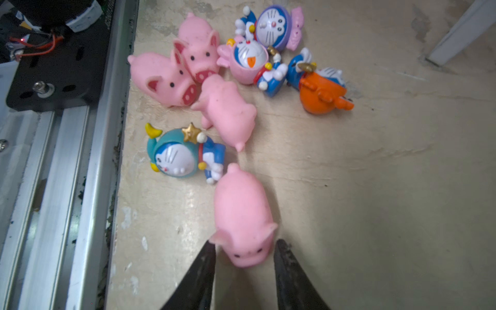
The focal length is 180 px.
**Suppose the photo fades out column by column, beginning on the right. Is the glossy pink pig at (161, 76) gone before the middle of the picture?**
No.

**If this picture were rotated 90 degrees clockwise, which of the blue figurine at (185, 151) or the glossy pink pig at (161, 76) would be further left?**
The blue figurine.

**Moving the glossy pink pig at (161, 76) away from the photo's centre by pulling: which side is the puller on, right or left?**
Left.

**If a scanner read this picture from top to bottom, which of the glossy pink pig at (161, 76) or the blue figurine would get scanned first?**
The glossy pink pig.

